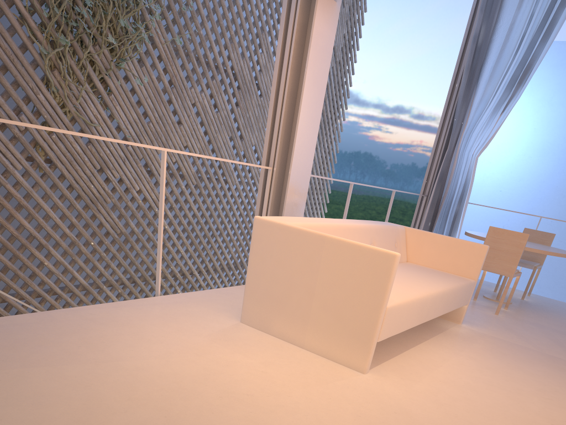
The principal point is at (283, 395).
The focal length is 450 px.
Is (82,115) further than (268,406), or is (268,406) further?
(82,115)

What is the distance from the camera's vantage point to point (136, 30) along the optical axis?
9.04 ft

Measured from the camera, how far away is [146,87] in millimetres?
2931

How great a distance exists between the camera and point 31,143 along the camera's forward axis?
2511 millimetres

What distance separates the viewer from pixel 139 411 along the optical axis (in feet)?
3.10

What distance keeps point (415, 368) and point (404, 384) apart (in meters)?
0.16

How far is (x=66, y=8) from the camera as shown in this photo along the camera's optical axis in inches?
92.8

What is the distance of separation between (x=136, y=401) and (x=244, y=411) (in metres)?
0.23

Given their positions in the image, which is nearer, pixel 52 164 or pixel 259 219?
pixel 259 219

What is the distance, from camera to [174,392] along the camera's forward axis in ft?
3.43

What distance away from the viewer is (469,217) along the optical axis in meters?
8.82

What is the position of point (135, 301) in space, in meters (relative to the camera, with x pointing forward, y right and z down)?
(1.57, -0.51, -0.32)

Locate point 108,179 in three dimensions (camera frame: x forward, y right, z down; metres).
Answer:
(3.00, -1.15, -1.43)

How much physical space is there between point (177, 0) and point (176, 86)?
18.0 inches

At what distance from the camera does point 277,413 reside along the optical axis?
1037 mm

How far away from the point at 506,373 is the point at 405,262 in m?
0.80

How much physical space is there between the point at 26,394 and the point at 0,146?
2.10m

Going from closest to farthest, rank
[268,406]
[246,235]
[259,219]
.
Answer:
[268,406], [259,219], [246,235]

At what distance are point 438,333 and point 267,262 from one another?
0.83 meters

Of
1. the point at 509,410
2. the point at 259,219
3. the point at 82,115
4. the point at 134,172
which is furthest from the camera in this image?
the point at 134,172

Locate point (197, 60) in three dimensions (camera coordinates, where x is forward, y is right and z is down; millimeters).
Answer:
(3329, -625, -2449)

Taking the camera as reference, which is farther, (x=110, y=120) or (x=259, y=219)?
(x=110, y=120)

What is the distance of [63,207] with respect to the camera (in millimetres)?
2733
